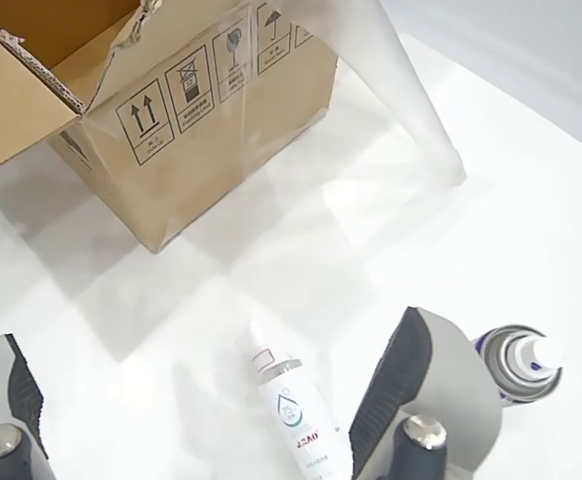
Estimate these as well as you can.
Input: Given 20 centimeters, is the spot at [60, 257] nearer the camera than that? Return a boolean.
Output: False
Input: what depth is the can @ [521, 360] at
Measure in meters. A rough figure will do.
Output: Roughly 0.20 meters
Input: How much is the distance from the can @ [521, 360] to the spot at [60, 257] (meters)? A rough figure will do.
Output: Roughly 0.37 meters
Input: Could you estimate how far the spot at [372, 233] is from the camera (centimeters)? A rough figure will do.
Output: Roughly 36 centimeters
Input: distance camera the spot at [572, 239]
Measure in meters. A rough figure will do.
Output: Roughly 0.36 meters
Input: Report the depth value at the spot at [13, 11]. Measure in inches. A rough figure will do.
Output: Roughly 15 inches
